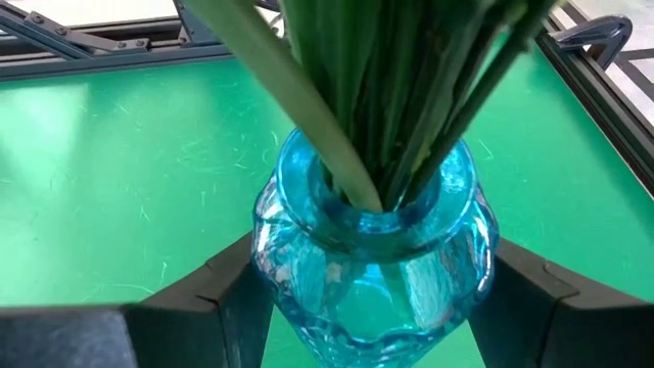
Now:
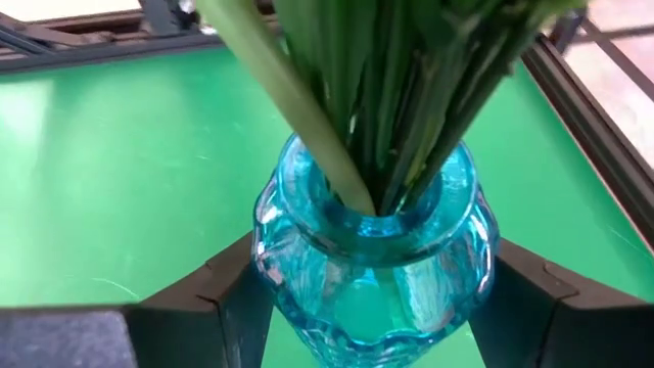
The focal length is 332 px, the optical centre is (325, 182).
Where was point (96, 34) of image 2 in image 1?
[134, 40]
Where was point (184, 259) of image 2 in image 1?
hidden
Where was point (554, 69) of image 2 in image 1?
[590, 77]
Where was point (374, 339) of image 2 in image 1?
moved
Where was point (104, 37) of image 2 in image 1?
[141, 43]
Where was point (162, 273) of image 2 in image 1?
hidden
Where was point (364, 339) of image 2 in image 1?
moved
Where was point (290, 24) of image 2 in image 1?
moved
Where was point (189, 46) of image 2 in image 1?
[221, 53]
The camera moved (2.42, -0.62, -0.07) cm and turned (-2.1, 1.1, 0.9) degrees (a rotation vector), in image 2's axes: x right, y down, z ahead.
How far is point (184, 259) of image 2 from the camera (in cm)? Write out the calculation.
In image 1: hidden, so can't triangulate
Estimated depth ≈ 24.1 cm
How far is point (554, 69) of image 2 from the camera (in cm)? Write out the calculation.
In image 1: (590, 77)
Lens distortion: small
Without the rotation = (590, 77) rotated by (2.1, -1.1, -0.9) degrees = (581, 61)
Parallax in x = 581 - 554 = 27 px
Pixels from centre = 581 - 325 = 256 px
Depth = (focal length * move right - pixels from centre * move ahead) / parallax = (332 * 2.42 - 256 * (-0.07)) / 27 = (803.44 - (-17.92)) / 27 = 821.36 / 27 = 30.4 cm
